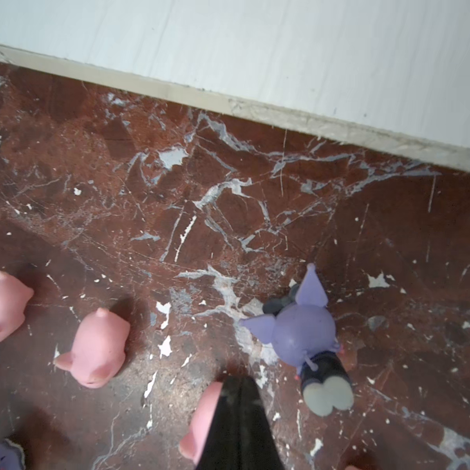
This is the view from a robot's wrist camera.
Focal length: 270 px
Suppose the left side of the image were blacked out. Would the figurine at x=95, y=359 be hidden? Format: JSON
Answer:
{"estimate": "yes"}
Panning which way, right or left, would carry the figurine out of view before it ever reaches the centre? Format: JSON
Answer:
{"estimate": "right"}
